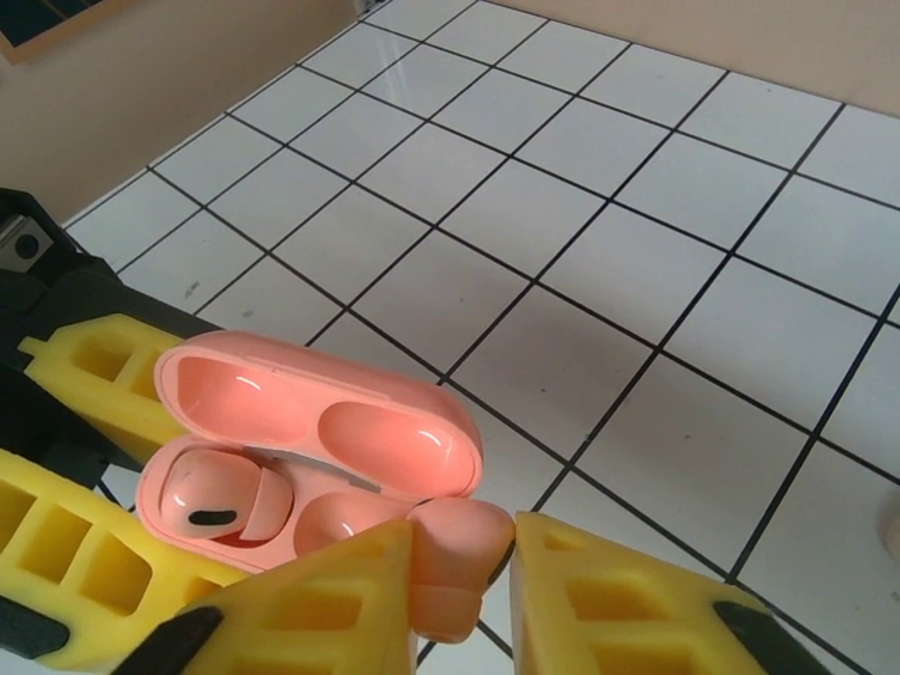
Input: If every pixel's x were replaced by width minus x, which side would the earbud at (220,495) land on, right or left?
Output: right
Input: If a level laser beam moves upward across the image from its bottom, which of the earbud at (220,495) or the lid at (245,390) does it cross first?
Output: the earbud
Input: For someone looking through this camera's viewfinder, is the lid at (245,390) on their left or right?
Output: left
